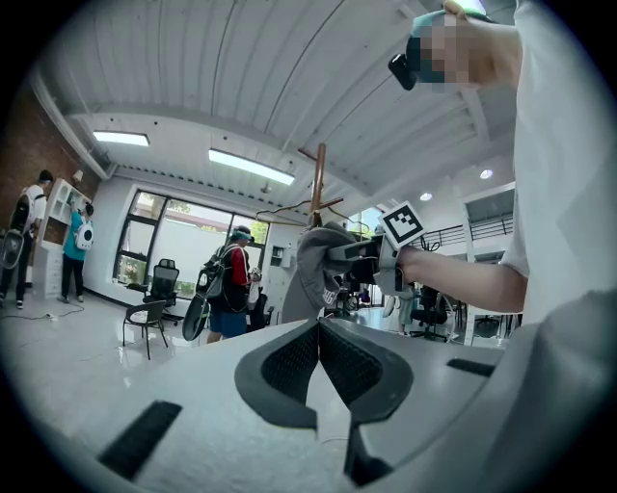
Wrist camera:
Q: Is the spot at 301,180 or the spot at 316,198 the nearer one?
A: the spot at 316,198
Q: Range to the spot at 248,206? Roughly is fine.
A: approximately 3.3 metres
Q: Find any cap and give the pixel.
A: 318,271
